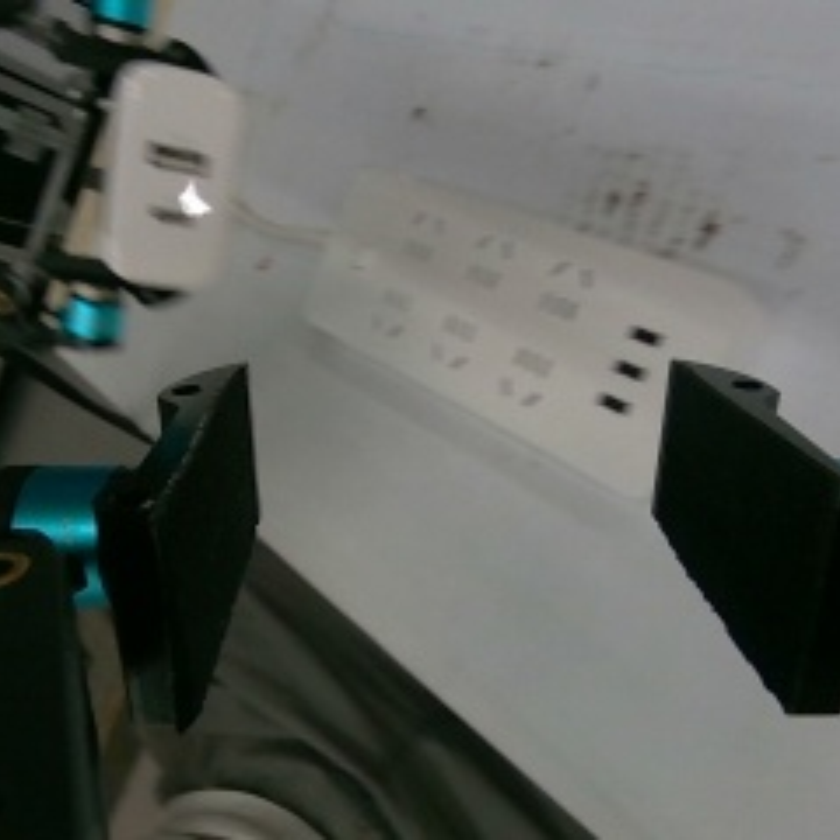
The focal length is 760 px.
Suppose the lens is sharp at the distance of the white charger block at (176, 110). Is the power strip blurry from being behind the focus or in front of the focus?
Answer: behind the focus
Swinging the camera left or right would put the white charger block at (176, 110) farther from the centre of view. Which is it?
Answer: right
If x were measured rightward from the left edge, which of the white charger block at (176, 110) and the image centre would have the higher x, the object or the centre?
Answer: the centre
